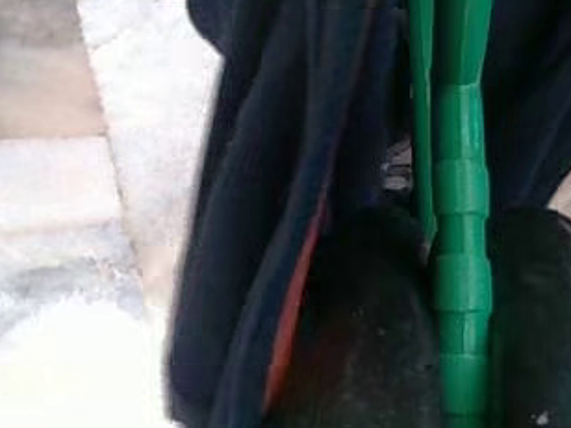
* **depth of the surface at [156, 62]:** 949 millimetres
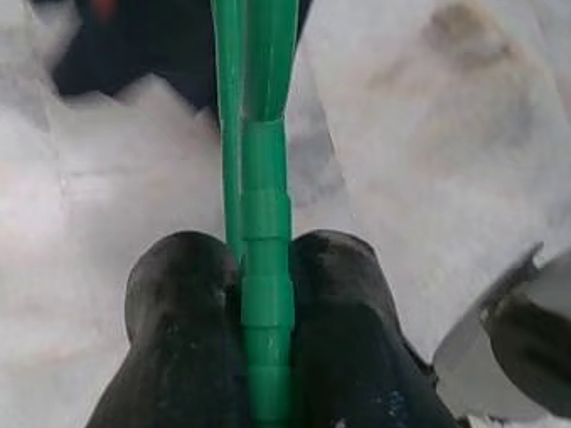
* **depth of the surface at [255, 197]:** 78 millimetres
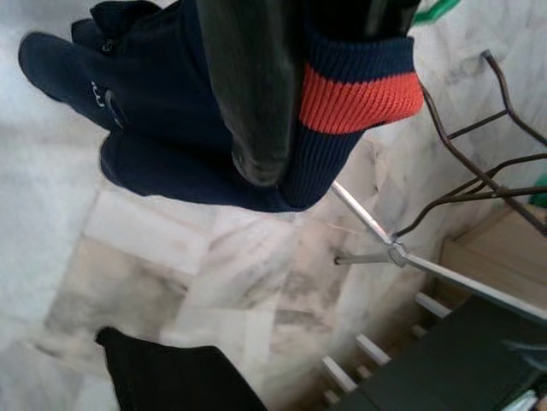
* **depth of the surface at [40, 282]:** 711 millimetres
